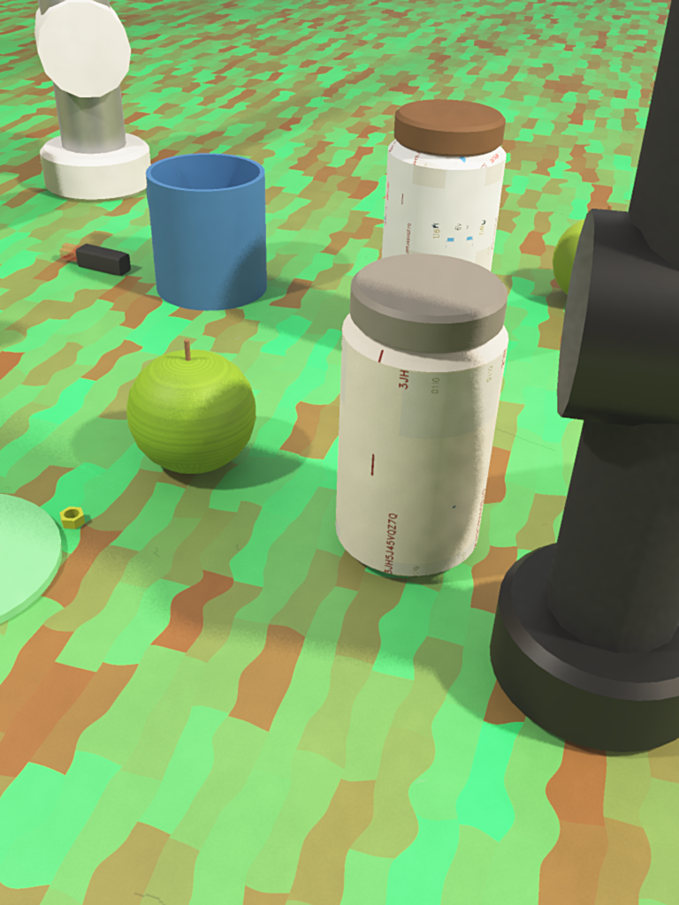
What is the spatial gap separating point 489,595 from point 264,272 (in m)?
0.311

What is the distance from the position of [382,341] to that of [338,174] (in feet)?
1.772

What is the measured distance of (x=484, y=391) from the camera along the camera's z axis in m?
0.336

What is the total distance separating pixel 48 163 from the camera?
2.413 feet

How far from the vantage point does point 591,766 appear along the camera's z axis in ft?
1.022

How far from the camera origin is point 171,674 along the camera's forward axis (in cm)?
33.9

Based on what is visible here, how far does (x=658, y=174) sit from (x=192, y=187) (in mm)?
433

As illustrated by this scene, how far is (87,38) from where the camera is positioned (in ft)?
2.226

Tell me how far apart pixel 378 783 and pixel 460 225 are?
29.3 centimetres

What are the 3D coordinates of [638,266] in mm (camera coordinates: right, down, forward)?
(78, -49, 236)

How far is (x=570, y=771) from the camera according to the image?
0.310m

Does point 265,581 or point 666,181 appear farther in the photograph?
point 265,581

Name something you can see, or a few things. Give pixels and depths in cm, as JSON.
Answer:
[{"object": "jar", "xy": [418, 410], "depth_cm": 33.2}, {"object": "plug", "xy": [97, 258], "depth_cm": 62.5}]

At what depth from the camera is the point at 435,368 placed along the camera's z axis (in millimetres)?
322

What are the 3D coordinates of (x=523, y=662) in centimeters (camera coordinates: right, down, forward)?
(6.4, 7.3, 31.4)

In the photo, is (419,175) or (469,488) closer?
(469,488)

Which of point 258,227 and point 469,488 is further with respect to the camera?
point 258,227

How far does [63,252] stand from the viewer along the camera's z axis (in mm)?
637
